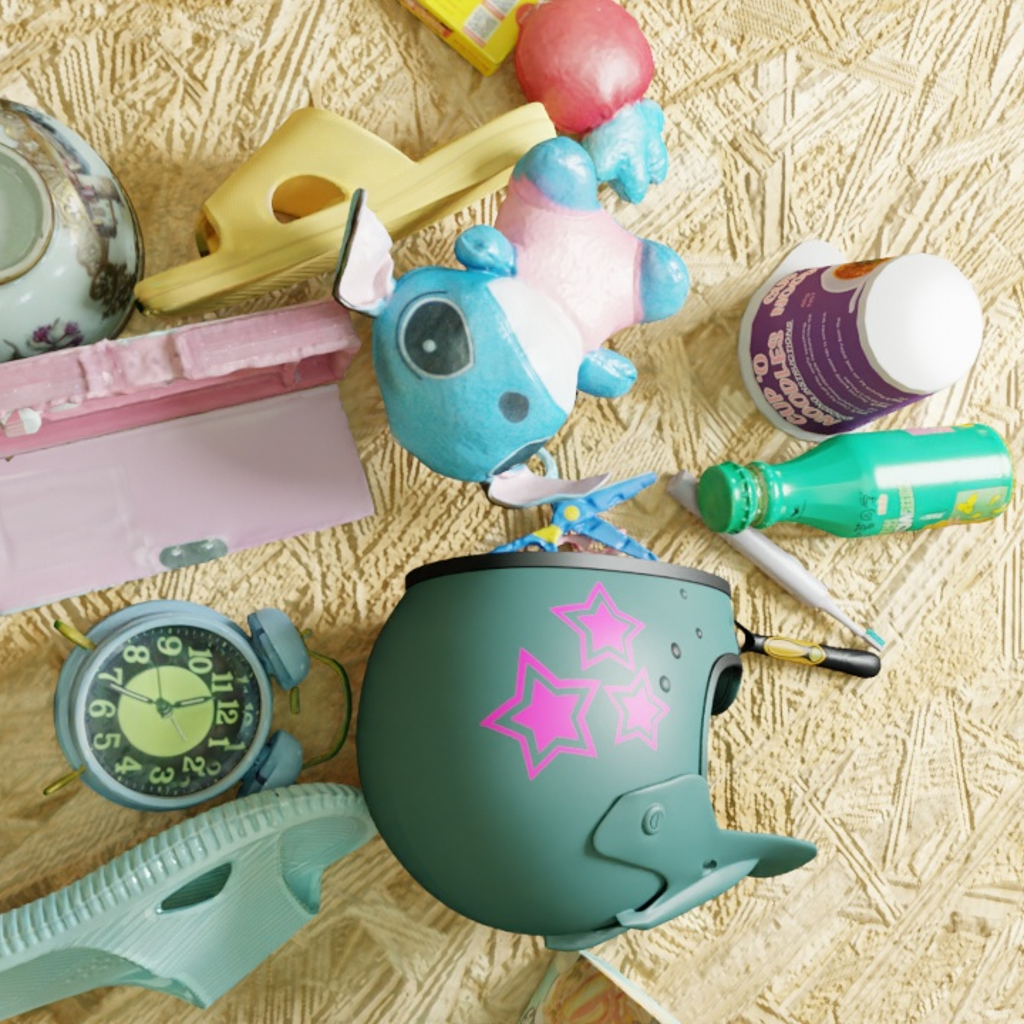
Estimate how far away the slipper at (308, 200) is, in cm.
72.7
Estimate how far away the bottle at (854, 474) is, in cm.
83.7
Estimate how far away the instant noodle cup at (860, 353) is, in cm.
81.8
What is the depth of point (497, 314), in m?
0.67
